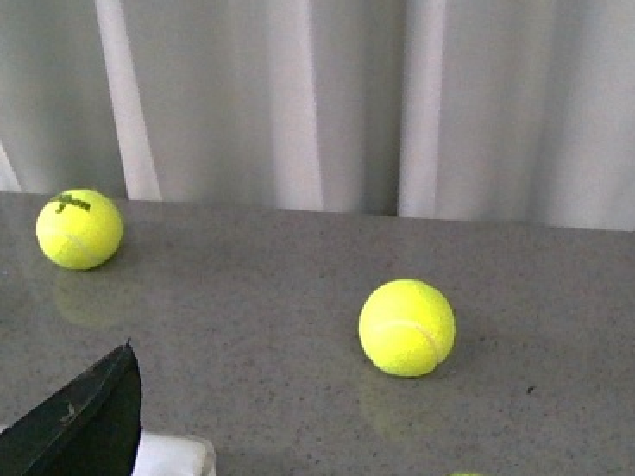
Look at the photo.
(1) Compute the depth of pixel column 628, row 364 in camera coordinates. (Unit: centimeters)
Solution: Estimated at 49.4 centimeters.
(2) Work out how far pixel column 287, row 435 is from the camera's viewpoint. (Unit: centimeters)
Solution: Around 45.1 centimeters.
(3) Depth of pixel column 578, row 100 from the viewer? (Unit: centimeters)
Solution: That's 60.8 centimeters.
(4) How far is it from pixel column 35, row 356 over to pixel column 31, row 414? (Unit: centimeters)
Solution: Somewhere around 48.0 centimeters.
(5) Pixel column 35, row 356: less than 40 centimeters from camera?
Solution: no
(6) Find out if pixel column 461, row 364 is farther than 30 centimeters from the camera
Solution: yes
